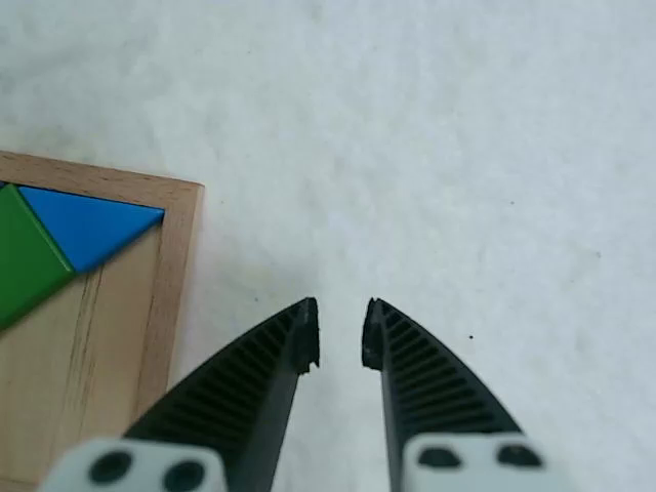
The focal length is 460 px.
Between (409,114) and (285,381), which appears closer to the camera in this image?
(285,381)

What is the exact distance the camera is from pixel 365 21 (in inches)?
6.21

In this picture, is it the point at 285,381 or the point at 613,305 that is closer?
the point at 285,381

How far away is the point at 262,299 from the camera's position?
156 millimetres

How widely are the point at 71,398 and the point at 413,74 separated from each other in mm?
157

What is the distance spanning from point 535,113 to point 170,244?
0.425ft

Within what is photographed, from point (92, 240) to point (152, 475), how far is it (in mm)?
97

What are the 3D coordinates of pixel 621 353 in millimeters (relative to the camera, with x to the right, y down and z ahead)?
(95, 36, 157)

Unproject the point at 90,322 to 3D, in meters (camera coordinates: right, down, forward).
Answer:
(-0.082, 0.025, 0.153)

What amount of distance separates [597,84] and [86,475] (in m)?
0.178

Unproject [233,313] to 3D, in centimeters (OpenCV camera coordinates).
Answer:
(-3.6, 2.3, 15.6)

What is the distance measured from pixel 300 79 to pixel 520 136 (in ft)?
0.253

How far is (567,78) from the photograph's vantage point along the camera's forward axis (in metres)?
0.158

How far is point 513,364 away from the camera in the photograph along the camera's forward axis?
0.516ft

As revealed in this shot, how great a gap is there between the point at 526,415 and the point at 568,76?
11.6 cm

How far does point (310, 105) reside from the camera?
0.516 ft

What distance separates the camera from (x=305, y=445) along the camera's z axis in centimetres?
15.6

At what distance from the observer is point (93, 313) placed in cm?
15.3

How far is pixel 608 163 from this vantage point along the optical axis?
15.8 centimetres

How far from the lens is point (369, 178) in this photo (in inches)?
6.19

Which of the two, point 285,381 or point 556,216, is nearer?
point 285,381
